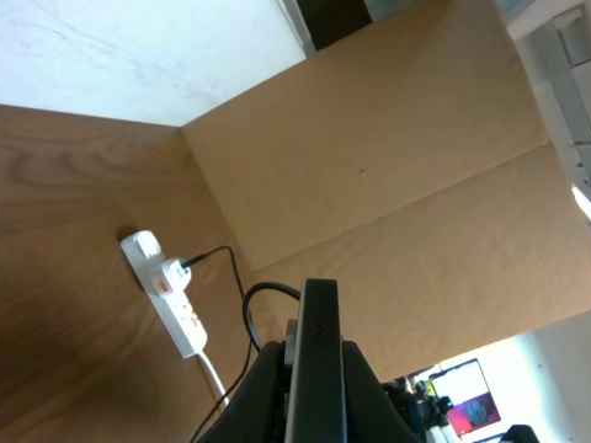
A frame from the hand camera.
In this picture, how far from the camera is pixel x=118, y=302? Somewhere near 0.547 m.
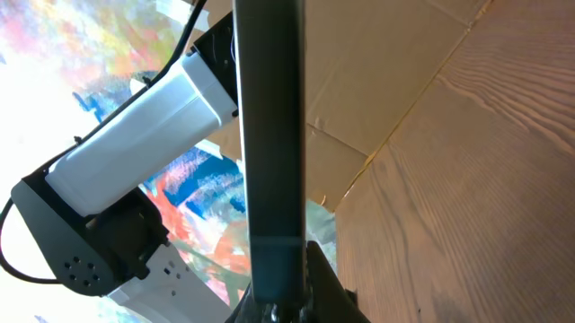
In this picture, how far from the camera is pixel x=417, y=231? Somewhere near 0.467 m.
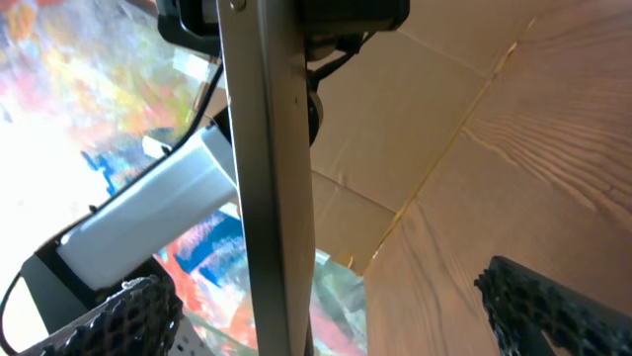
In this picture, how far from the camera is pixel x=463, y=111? Somewhere near 0.733 m.
